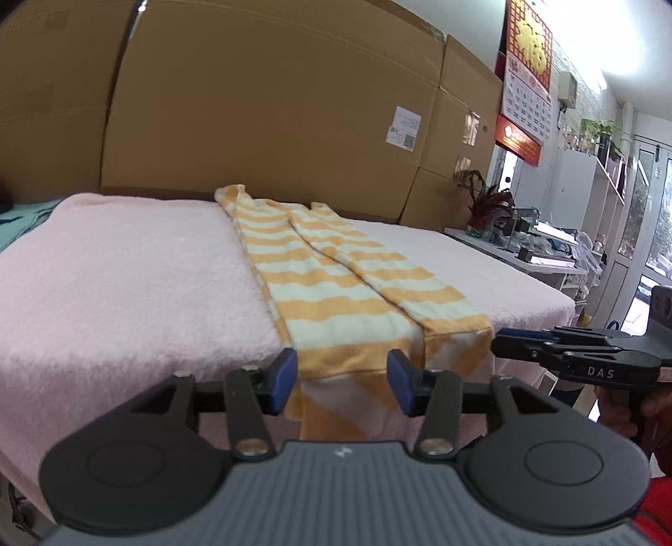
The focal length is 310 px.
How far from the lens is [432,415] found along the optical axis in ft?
0.24

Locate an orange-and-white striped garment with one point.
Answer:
(336, 290)

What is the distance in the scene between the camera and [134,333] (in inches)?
5.97

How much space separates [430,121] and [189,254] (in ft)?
2.07

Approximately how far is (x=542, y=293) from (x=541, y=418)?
1.553 ft

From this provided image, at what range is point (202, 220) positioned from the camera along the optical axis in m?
0.40

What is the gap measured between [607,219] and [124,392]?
1.94 m

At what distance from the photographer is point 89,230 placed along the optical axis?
0.27 meters

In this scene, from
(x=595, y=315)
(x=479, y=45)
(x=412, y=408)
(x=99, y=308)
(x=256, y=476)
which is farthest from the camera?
(x=595, y=315)

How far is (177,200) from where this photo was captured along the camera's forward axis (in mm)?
479

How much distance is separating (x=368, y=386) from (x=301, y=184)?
0.49 metres

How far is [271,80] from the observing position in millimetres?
466

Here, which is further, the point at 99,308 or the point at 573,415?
the point at 99,308

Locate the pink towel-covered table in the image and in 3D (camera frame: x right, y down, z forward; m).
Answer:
(126, 285), at (-0.164, 0.004, 0.195)

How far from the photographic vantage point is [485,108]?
748 millimetres

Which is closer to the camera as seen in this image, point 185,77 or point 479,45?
point 185,77

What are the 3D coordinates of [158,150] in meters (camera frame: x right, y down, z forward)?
(-0.313, -0.219, 0.428)

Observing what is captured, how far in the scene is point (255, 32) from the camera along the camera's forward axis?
0.41m

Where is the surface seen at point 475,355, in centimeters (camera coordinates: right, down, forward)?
(11.4, 6.6, 25.3)
